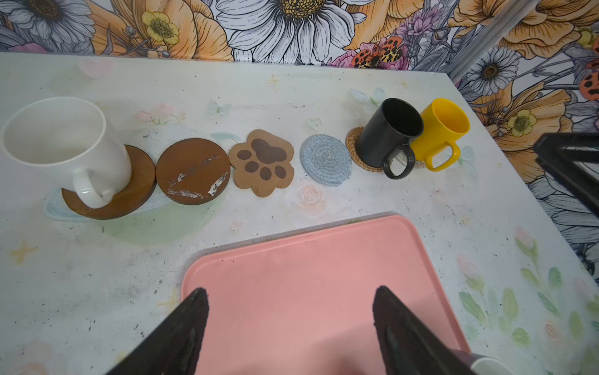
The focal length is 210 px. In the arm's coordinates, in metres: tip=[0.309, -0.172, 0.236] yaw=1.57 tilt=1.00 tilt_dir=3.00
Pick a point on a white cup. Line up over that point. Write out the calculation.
White cup: at (62, 142)
Where the gripper would land: (255, 307)
Gap right in the picture ≈ -0.245 m
Gap up in the picture ≈ 0.162 m
Picture right, in the arm's axes = (cos(yaw), sin(yaw)) = (cos(1.57), sin(1.57)) = (0.001, 1.000)
Picture up, in the arm's axes = (-sin(yaw), cos(yaw)) = (-1.000, 0.001)
Move = gap right × picture right + gap up × picture up = -0.245 × (0.001, 1.000) + 0.162 × (-1.000, 0.001) = (-0.162, -0.245) m
Goal = tip + move = (0.309, -0.172) + (-0.162, -0.245) = (0.147, -0.417) m
Length of the move = √((-0.162)² + (-0.245)²) = 0.294 m
Lined up to begin with (within 0.02 m)? 0.294 ≥ 0.02, so no
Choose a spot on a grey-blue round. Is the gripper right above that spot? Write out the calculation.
Grey-blue round: at (326, 160)
Where the gripper would land: (255, 307)
Gap right in the picture ≈ 0.117 m
Gap up in the picture ≈ 0.229 m
Picture right, in the arm's axes = (cos(yaw), sin(yaw)) = (cos(1.57), sin(1.57)) = (0.001, 1.000)
Picture up, in the arm's axes = (-sin(yaw), cos(yaw)) = (-1.000, 0.001)
Move = gap right × picture right + gap up × picture up = 0.117 × (0.001, 1.000) + 0.229 × (-1.000, 0.001) = (-0.229, 0.117) m
Goal = tip + move = (0.309, -0.172) + (-0.229, 0.117) = (0.080, -0.055) m
Length of the move = √((-0.229)² + 0.117²) = 0.257 m
Lined up (within 0.02 m)? 0.257 ≥ 0.02, so no
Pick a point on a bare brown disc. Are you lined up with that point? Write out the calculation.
Bare brown disc: at (193, 171)
Where the gripper would land: (255, 307)
Gap right in the picture ≈ -0.110 m
Gap up in the picture ≈ 0.176 m
Picture right, in the arm's axes = (cos(yaw), sin(yaw)) = (cos(1.57), sin(1.57)) = (0.001, 1.000)
Picture up, in the arm's axes = (-sin(yaw), cos(yaw)) = (-1.000, 0.001)
Move = gap right × picture right + gap up × picture up = -0.110 × (0.001, 1.000) + 0.176 × (-1.000, 0.001) = (-0.176, -0.110) m
Goal = tip + move = (0.309, -0.172) + (-0.176, -0.110) = (0.133, -0.282) m
Length of the move = √((-0.176)² + (-0.110)²) = 0.208 m
Lined up (within 0.02 m)? 0.208 ≥ 0.02, so no
